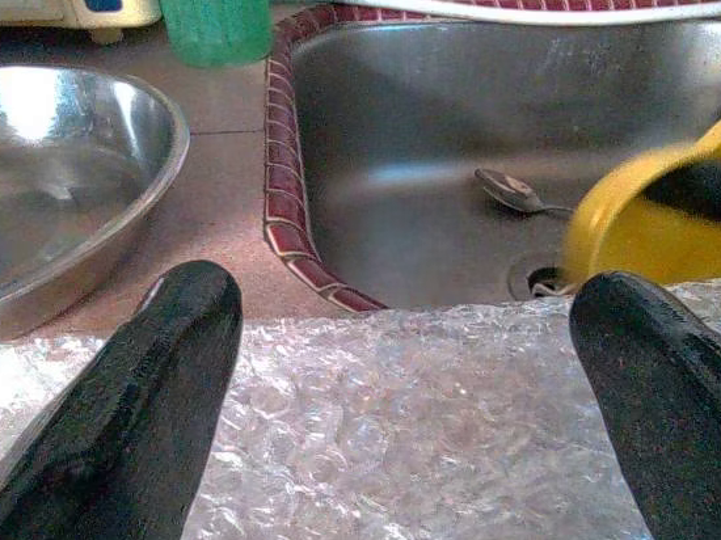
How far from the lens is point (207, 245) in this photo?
18.6 centimetres

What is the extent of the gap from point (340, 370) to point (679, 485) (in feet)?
0.241

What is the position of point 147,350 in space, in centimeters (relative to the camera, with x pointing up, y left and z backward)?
(-1.1, 2.8, -7.1)

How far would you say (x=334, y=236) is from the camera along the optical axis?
0.421m

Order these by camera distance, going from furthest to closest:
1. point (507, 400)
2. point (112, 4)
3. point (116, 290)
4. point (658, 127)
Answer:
point (658, 127) → point (112, 4) → point (116, 290) → point (507, 400)

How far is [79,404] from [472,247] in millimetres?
395

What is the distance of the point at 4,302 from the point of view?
0.129 metres

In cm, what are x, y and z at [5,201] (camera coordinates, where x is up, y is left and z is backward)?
(2.7, 13.7, -20.6)

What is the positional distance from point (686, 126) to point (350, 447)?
0.499 meters

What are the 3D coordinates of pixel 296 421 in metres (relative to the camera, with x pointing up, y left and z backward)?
(-0.033, 0.014, -0.116)

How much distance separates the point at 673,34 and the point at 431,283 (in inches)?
11.57

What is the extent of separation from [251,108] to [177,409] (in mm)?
226

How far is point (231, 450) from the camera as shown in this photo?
4.41 inches

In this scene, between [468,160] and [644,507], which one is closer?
[644,507]

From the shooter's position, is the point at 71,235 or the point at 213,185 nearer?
the point at 71,235

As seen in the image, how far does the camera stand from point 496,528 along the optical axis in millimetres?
100

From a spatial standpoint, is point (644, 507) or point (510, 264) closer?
point (644, 507)

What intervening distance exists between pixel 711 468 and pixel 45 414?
0.082 meters

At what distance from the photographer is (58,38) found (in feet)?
1.021

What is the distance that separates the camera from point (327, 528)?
0.101m

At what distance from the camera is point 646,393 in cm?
7.8

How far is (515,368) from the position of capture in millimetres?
125

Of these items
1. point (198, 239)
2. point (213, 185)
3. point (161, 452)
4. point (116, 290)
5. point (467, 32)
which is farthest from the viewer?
point (467, 32)
